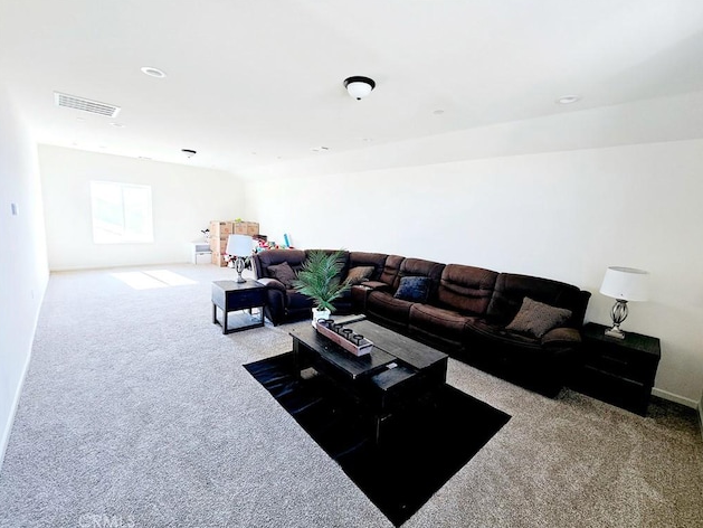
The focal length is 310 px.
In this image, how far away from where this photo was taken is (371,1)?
154 centimetres

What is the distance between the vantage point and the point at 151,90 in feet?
9.50

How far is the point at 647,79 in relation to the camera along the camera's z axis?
7.09 feet

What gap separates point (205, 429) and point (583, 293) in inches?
142

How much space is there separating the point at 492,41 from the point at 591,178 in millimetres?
2204

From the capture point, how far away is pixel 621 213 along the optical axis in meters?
3.02

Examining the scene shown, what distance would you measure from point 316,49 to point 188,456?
274 centimetres

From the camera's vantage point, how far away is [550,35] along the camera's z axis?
1.73 meters

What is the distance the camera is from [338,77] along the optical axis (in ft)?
7.95

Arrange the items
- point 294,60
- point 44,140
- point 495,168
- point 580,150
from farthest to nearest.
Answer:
point 44,140 → point 495,168 → point 580,150 → point 294,60

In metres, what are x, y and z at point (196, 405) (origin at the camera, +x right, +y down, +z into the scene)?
(-1.22, 1.11, 2.44)

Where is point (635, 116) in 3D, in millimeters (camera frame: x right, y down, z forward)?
(2448, -1269, 2624)

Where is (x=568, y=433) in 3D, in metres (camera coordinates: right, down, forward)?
(1.63, 1.27, 2.30)

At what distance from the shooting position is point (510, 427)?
7.65 feet

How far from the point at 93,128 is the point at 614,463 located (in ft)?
22.6

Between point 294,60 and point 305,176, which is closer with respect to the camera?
point 294,60

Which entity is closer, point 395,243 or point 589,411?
point 589,411

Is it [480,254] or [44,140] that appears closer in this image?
[480,254]

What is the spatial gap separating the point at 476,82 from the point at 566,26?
74cm

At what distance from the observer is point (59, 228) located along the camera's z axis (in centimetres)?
667

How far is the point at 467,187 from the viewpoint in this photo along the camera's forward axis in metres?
4.20

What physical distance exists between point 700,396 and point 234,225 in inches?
340

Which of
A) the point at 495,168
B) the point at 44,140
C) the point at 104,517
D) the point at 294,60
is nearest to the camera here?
the point at 104,517
